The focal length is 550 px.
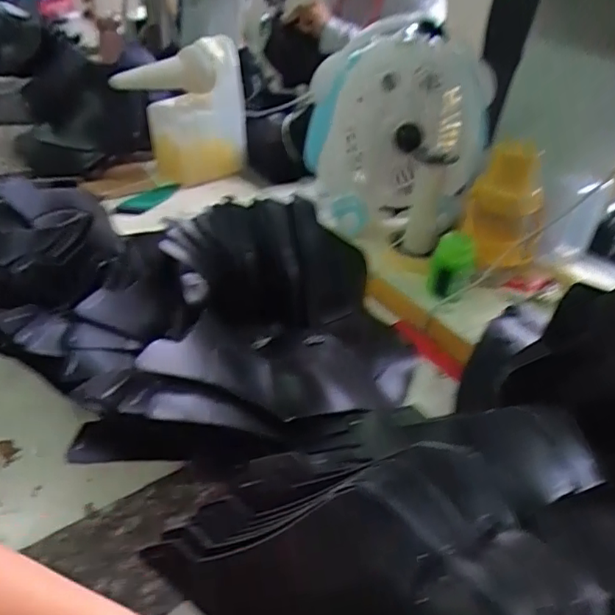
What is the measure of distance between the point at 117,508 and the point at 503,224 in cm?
50.3

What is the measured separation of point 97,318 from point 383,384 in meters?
0.291

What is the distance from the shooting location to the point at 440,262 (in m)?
0.666

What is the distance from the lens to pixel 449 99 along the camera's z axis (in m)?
0.741

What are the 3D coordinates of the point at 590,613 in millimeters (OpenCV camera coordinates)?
(156, 169, 306)

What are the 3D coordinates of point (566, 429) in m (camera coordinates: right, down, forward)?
(0.206, 0.097, 0.441)

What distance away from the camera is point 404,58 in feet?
2.274

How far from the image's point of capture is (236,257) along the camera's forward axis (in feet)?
2.065

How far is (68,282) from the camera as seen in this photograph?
49.8 cm

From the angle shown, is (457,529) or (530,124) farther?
(530,124)

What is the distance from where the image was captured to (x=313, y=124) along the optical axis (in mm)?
682

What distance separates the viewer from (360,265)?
65.0 cm

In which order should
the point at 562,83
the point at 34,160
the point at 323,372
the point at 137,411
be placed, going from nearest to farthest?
the point at 137,411 < the point at 323,372 < the point at 562,83 < the point at 34,160

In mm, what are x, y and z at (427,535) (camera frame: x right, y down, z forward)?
(71, 135, 327)

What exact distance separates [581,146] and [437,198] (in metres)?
0.194

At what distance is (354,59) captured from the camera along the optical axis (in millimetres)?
673

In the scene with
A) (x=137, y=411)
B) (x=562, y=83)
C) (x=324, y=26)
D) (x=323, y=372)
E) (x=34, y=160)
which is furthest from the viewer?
(x=324, y=26)

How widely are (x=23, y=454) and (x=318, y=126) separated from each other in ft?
1.576

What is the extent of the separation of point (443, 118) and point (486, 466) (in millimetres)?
507

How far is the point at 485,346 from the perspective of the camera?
21.66 inches

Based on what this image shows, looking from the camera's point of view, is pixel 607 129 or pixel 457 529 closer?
pixel 457 529

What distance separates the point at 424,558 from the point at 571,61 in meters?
0.632

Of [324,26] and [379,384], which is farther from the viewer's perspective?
[324,26]
